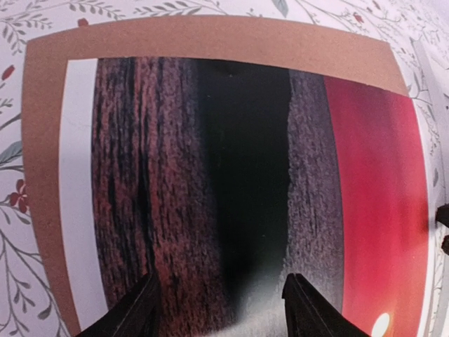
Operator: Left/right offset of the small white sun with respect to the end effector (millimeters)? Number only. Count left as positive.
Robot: -130
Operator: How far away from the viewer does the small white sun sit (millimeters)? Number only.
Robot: 135
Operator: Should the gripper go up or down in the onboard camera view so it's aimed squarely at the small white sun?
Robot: down
